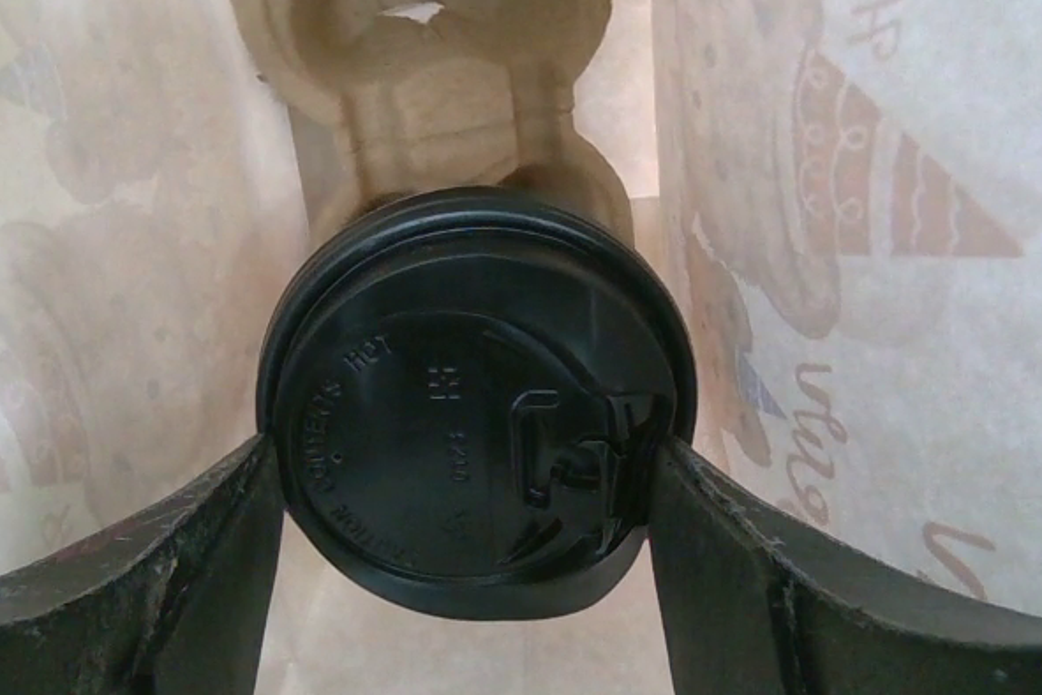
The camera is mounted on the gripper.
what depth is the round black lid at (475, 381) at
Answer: 136 millimeters or so.
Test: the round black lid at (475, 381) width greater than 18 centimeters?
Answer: Nope
